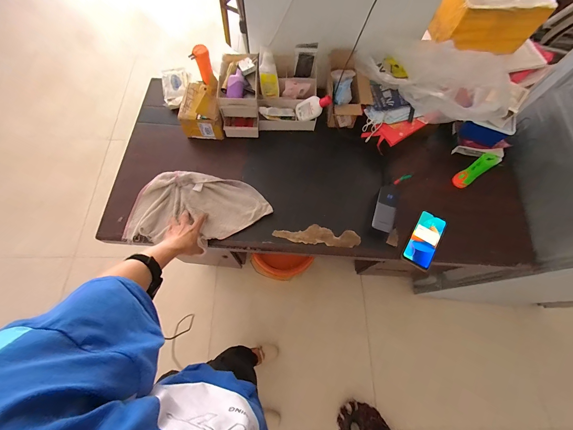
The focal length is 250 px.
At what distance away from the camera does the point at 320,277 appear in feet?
4.71

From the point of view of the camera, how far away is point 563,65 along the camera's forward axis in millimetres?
664

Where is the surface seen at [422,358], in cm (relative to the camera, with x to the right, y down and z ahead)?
(63.4, 67.0, 117.2)

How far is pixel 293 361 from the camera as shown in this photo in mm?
1234

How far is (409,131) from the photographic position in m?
0.72

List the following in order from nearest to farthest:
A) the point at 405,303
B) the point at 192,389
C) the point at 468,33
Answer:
the point at 192,389 → the point at 468,33 → the point at 405,303

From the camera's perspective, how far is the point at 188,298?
121.5 cm

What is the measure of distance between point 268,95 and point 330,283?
1037 mm

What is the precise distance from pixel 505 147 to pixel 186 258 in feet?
4.27

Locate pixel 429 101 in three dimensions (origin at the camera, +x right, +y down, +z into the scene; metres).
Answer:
(0.407, -0.321, 0.714)

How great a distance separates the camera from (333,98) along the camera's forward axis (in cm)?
70.9

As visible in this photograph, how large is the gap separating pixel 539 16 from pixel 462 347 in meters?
1.33

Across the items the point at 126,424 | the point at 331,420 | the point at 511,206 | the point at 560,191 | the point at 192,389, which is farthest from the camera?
the point at 331,420

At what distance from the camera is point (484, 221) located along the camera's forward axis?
30.22 inches

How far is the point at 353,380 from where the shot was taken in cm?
119.5

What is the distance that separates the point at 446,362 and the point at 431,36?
141.6 centimetres

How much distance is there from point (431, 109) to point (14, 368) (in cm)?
90.5

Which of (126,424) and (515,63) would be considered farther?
(515,63)

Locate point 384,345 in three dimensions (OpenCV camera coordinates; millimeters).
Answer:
(479, 639, 1233)

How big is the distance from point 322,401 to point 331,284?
1.778 feet

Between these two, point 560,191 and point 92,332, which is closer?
point 92,332

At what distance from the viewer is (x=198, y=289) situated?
125.4 cm

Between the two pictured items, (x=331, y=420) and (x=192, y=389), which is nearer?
(x=192, y=389)
